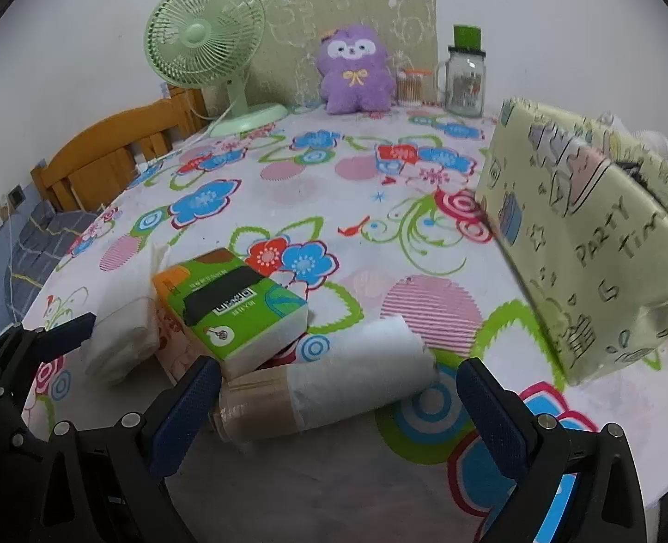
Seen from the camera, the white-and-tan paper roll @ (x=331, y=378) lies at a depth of eleven centimetres.
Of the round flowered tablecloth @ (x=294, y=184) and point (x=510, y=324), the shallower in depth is point (x=510, y=324).
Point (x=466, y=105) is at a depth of forty-two centimetres.
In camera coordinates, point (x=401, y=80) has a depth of forty-six centimetres.
